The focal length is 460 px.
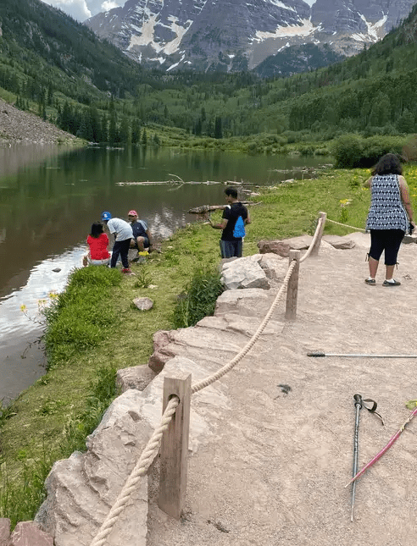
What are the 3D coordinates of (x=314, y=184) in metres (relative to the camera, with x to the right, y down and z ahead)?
(10.02, -8.35, 43.44)

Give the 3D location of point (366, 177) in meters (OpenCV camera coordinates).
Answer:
(16.96, -10.34, 49.72)

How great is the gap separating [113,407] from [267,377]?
7.59ft

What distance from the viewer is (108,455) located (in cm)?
459

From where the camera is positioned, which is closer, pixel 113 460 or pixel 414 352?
pixel 113 460

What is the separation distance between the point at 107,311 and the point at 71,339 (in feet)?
5.36

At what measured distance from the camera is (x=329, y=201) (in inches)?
1231

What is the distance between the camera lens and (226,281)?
1129 cm

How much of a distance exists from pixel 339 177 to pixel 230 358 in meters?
48.0

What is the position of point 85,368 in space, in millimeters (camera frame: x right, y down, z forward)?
(-2578, 1994, 9530)

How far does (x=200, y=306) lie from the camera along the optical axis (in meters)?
10.9

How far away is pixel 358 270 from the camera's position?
1309cm

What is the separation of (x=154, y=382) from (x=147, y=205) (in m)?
29.8

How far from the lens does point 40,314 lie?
12.9 m

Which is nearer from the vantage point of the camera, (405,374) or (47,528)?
(47,528)

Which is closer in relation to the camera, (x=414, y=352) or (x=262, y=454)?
(x=262, y=454)

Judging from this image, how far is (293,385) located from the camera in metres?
6.54

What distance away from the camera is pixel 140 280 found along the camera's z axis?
14.4 meters

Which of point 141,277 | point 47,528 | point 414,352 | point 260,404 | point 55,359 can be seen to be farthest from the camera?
point 141,277

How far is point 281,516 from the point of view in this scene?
4.26m

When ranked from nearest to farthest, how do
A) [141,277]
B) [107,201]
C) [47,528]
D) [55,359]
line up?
[47,528]
[55,359]
[141,277]
[107,201]

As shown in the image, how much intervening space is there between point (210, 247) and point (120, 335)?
975cm

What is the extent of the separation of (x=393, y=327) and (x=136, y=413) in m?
5.74
